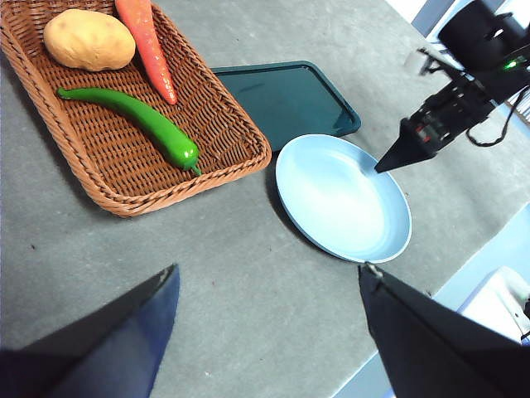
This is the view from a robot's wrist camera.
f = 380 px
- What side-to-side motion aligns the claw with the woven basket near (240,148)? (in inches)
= left 1.4
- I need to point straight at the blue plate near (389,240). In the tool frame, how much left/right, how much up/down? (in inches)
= right 6.0 / down 5.9
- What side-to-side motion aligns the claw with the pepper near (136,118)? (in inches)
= left 5.6
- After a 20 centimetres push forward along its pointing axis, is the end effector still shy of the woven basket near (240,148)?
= Yes.
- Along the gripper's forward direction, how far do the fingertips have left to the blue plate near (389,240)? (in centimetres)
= 32.5
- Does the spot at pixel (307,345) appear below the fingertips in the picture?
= Yes.
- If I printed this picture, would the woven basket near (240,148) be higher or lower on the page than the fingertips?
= Higher.
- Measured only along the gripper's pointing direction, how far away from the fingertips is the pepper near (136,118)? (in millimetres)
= 288
